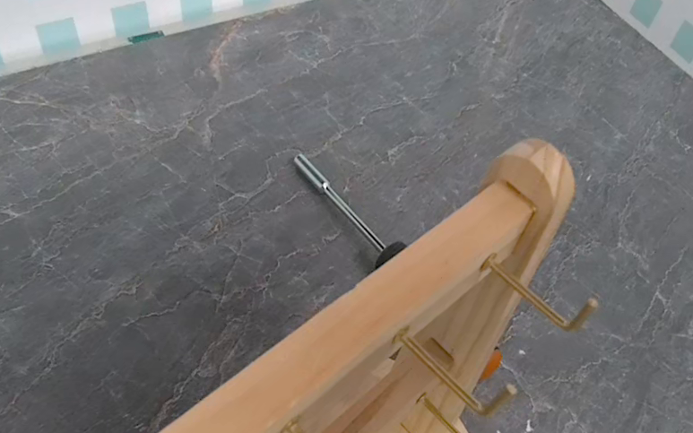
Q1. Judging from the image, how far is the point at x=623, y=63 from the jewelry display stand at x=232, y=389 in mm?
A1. 569

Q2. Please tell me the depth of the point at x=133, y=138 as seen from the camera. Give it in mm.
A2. 444

